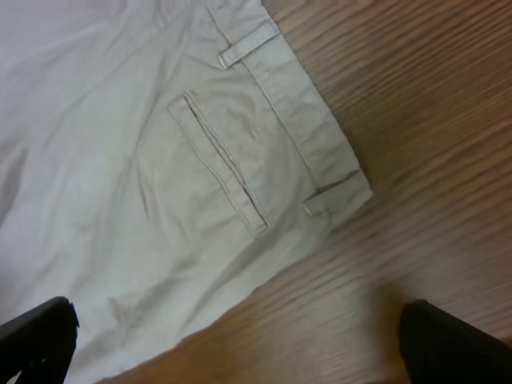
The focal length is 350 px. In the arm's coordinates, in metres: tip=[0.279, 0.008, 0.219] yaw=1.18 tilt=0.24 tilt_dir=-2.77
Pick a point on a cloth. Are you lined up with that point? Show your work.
Cloth: at (129, 170)
Going straight down, the gripper lands at: (280, 165)
Gap right in the image ≈ -0.147 m
Gap up in the image ≈ -0.010 m
Image right, in the arm's axes = (cos(yaw), sin(yaw)) = (cos(1.18), sin(1.18)) = (0.381, 0.925)
Image up, in the arm's axes = (-sin(yaw), cos(yaw)) = (-0.925, 0.381)
Move = gap right * image right + gap up * image up = -0.147 * (0.381, 0.925) + (-0.010) * (-0.925, 0.381) = (-0.047, -0.140) m
New position = tip + move = (0.279, 0.008) + (-0.047, -0.140) = (0.232, -0.132) m
Length of the move = sqrt((-0.047)^2 + (-0.140)^2) = 0.148 m
Lined up (within 0.02 m)? 0.148 >= 0.02, so no
